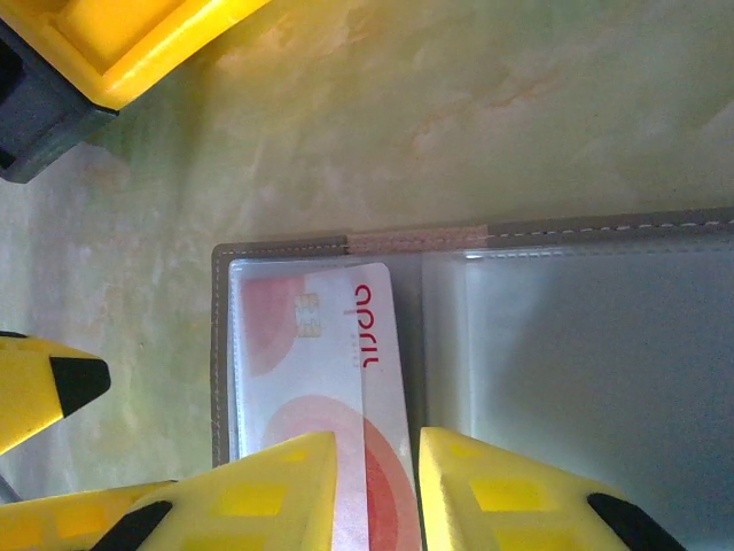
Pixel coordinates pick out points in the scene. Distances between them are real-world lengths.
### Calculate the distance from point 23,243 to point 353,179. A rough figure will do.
My estimate is 31 cm.

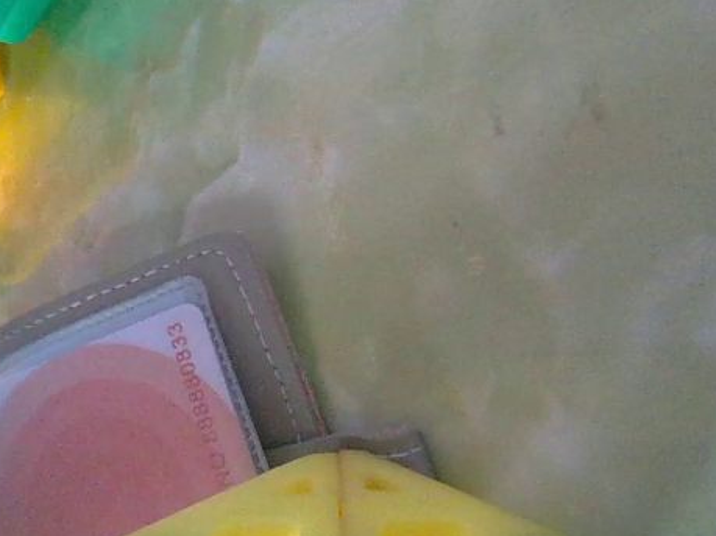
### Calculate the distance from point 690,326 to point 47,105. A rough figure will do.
My estimate is 15 cm.

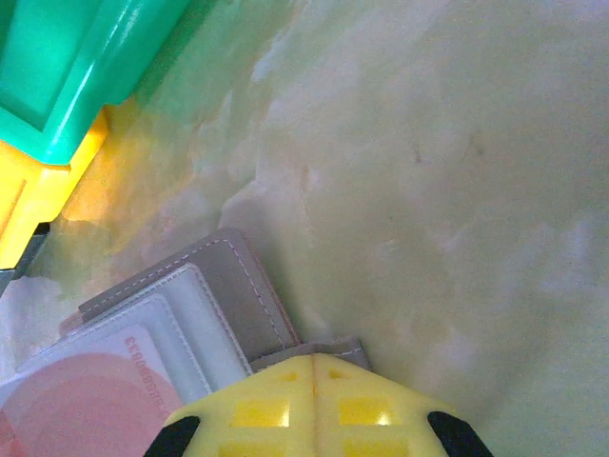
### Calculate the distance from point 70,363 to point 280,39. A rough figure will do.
My estimate is 11 cm.

